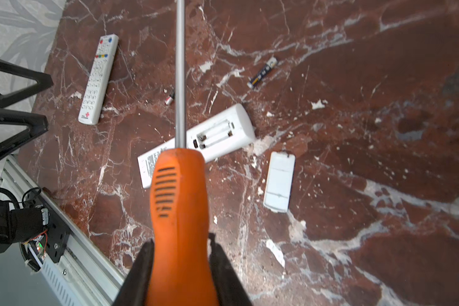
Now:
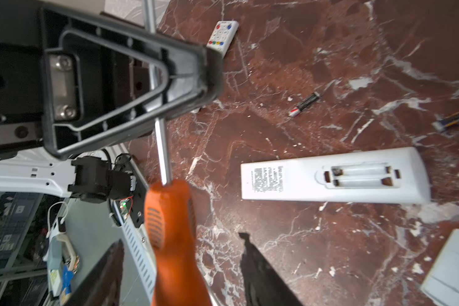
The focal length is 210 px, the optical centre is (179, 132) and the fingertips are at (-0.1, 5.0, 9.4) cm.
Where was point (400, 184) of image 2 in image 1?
[235, 132]
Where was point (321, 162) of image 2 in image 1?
[190, 134]
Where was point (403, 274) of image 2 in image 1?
[254, 199]
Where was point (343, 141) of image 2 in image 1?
[204, 113]
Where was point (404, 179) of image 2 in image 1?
[236, 127]
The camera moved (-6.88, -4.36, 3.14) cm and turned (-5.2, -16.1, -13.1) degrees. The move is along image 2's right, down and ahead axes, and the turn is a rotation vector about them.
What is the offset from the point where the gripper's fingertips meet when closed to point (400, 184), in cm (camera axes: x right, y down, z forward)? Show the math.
Match in image 1: (235, 132)
Lens distortion: small
Without the rotation = (235, 132) rotated by (5.2, 16.1, 13.1) degrees = (306, 133)
Disparity in x = 306 - 400 = -94 px
Pixels from centre = 306 - 179 = 127 px
Depth = (focal length * move right - pixels from centre * move ahead) / disparity = (210 * (-6.88) - 127 * 3.14) / (-94) = (-1444.8 - 398.78) / (-94) = -1843.58 / (-94) = 19.6 cm
Right of the camera: about 20.7 cm
Down from the camera: about 4.6 cm
Offset = (right, down, depth) - fingertips = (20.7, 4.6, 19.6) - (-0.1, 5.0, 9.4) = (20.8, -0.4, 10.2) cm
Is that point where the fingertips would close? no
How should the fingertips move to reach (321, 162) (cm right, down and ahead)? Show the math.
Match in image 1: (190, 134)
Lens distortion: small
Without the rotation = (190, 134) rotated by (5.2, 16.1, 13.1) degrees = (253, 124)
Disparity in x = 253 - 321 = -68 px
Pixels from centre = 253 - 179 = 74 px
Depth = (focal length * move right - pixels from centre * move ahead) / disparity = (210 * (-6.88) - 74 * 3.14) / (-68) = (-1444.8 - 232.36) / (-68) = -1677.16 / (-68) = 24.7 cm
Right of the camera: about 16.8 cm
Down from the camera: about 3.3 cm
Offset = (right, down, depth) - fingertips = (16.8, 3.3, 24.7) - (-0.1, 5.0, 9.4) = (16.9, -1.7, 15.3) cm
Is that point where the fingertips would close? no
